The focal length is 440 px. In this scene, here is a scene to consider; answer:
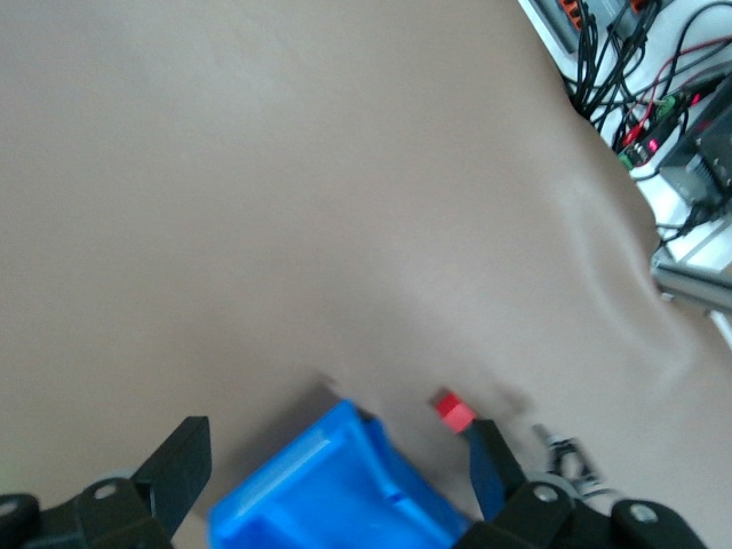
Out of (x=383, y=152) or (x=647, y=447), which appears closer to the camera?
(x=383, y=152)

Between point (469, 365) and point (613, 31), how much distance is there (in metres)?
0.465

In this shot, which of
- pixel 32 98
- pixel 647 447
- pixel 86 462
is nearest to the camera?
pixel 32 98

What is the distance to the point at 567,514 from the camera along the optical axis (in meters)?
0.098

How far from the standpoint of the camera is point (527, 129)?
0.568 metres

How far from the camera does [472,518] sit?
694 mm

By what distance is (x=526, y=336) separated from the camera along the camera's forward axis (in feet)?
2.061

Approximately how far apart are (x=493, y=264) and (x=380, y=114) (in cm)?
24.7

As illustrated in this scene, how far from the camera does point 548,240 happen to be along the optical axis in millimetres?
603

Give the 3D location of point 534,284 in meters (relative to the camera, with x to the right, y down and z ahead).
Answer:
(0.229, 0.007, 0.614)

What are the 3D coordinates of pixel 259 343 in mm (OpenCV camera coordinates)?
(-148, 86, 592)

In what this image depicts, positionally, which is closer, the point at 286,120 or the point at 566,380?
the point at 286,120

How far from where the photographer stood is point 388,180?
56.4 centimetres

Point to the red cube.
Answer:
(453, 410)

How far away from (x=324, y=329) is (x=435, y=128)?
0.298 meters

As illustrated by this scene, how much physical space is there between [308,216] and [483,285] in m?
0.253

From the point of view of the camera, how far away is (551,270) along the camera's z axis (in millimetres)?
612

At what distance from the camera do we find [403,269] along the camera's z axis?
1.943 feet
